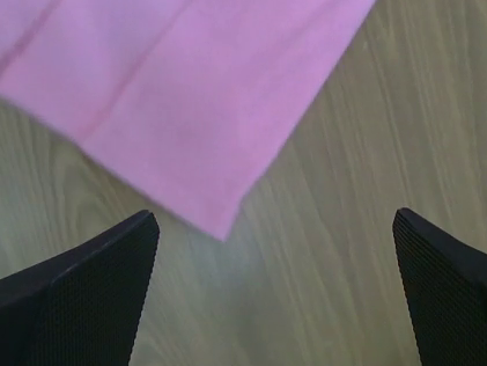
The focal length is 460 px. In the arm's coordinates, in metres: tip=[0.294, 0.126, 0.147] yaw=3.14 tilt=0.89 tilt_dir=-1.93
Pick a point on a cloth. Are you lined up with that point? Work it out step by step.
Cloth: pixel (167, 19)
Where the gripper would land if lowered straight down: (197, 183)
Error right in the image ≈ -0.015 m
Error up in the image ≈ 0.092 m
Image right, in the arm's axes = (cos(yaw), sin(yaw)) = (cos(3.14), sin(3.14)) = (-1.000, 0.002)
Image up, in the arm's axes = (-sin(yaw), cos(yaw)) = (-0.002, -1.000)
Move = error right × image right + error up × image up = -0.015 × (-1.000, 0.002) + 0.092 × (-0.002, -1.000) = (0.015, -0.092) m
New position = tip + move = (0.294, 0.126) + (0.015, -0.092) = (0.309, 0.034) m
Distance to move = √(0.015² + (-0.092)²) = 0.093 m
Lined up (within 0.02 m)? 0.093 ≥ 0.02, so no
